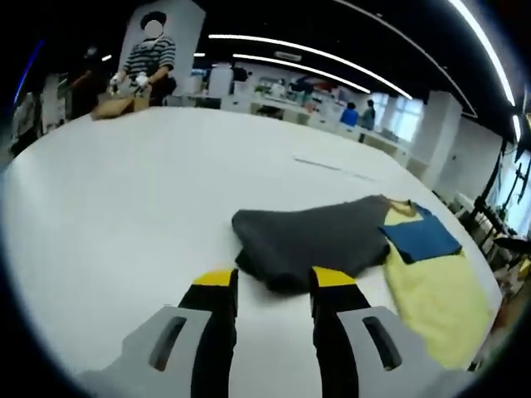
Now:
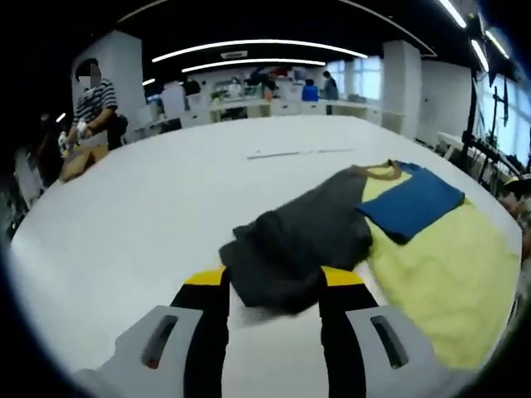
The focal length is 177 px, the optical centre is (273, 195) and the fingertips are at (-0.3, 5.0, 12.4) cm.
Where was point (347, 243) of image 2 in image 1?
[370, 248]
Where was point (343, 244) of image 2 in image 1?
[367, 248]
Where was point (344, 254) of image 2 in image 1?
[366, 256]
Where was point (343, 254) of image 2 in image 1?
[365, 255]
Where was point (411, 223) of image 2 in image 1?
[417, 251]
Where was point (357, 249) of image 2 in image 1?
[377, 255]
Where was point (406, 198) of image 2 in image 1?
[416, 233]
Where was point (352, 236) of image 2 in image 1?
[376, 244]
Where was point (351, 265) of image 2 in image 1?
[366, 266]
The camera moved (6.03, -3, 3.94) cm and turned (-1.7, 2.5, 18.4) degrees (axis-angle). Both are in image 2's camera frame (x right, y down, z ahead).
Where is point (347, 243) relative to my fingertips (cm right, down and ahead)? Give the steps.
Same point in image 1: (370, 248)
Lens distortion: noticeable, but triangulation still works here
Without the rotation = (370, 248) rotated by (1.7, -2.5, -18.4) degrees = (370, 210)
Parallax in y = 210 - 243 = -33 px
Pixels from centre = 210 - 195 = 15 px
Depth = (focal length * move down - pixels from centre * move ahead) / parallax = (177 * (-3) - 15 * 3.94) / (-33) = (-531 - 59.1) / (-33) = -590.1 / (-33) = 17.9 cm
Right of the camera ≈ 8.3 cm
Down from the camera ≈ 5.3 cm
Offset = (right, down, depth) - fingertips = (8.3, 5.3, 17.9) - (-0.3, 5.0, 12.4) = (8.6, 0.3, 5.5) cm
Would closing now pinch that exact spot? no
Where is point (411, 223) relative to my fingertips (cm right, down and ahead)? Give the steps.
Same point in image 1: (417, 251)
Lens distortion: too large to triangulate
Depth ≈ 18.6 cm
Right of the camera ≈ 19.1 cm
Down from the camera ≈ 3.9 cm
Offset = (right, down, depth) - fingertips = (19.1, 3.9, 18.6) - (-0.3, 5.0, 12.4) = (19.4, -1.1, 6.2) cm
Would closing now pinch that exact spot? no
